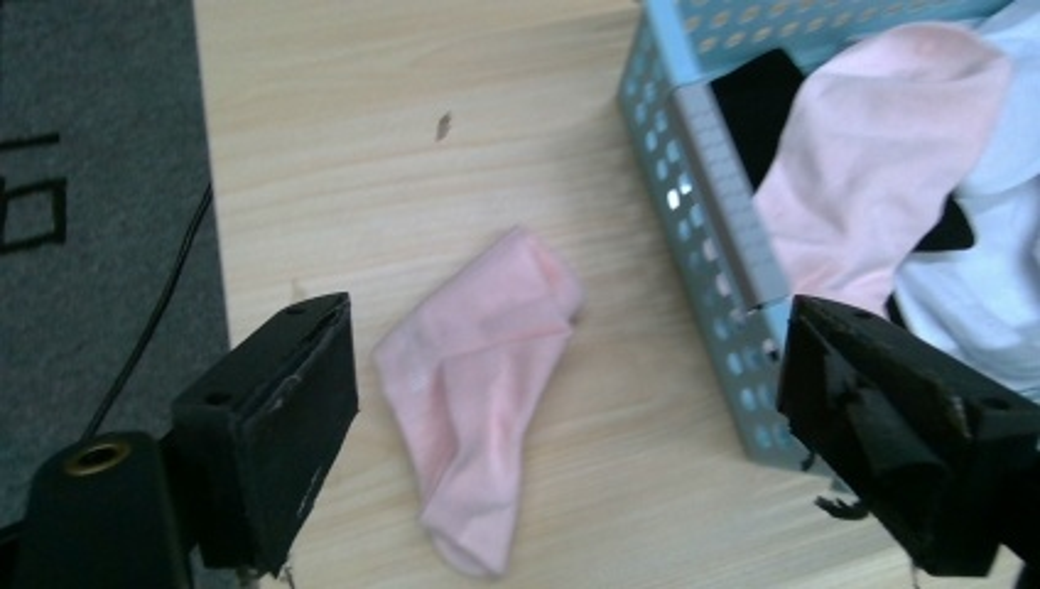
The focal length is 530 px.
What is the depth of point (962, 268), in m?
0.250
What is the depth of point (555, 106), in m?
0.272
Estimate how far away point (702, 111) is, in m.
0.177
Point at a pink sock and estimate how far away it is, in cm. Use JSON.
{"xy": [479, 393], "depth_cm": 23.1}
